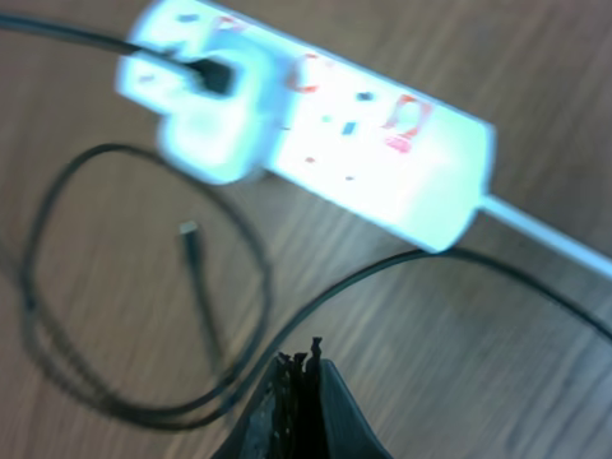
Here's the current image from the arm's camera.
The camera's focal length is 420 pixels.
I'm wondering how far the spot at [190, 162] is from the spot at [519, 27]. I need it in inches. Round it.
7 in.
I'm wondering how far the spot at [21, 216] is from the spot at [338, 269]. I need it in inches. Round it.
9 in.
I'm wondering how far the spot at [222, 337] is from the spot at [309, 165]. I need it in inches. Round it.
5 in.
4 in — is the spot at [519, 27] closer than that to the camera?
Nope.
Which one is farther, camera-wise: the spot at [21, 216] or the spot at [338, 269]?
The spot at [21, 216].
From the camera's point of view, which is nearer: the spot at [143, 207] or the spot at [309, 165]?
The spot at [309, 165].
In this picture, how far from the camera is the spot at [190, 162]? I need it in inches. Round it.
8 in.
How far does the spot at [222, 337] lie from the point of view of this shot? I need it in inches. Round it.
10 in.
